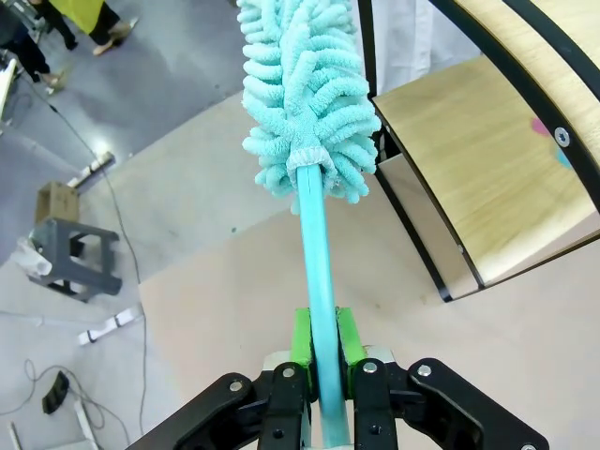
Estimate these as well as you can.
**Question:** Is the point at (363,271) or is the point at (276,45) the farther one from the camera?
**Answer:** The point at (363,271).

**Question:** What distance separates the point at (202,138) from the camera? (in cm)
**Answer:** 165.5 cm.

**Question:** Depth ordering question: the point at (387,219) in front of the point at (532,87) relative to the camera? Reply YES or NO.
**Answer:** NO.

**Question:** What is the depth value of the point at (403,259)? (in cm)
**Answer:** 42.0 cm.

